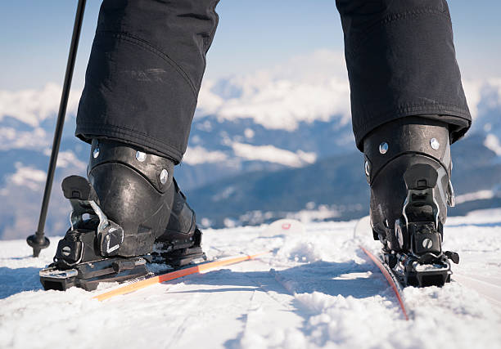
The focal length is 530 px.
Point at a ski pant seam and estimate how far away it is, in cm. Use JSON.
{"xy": [403, 113], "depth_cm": 79.7}
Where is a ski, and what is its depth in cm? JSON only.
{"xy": [174, 275], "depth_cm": 98.5}
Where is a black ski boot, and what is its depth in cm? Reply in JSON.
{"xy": [411, 197], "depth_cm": 74.2}
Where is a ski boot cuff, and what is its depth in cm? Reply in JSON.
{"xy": [406, 144], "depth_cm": 79.2}
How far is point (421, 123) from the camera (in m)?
0.80
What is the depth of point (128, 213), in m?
0.87
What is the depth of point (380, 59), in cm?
84.0
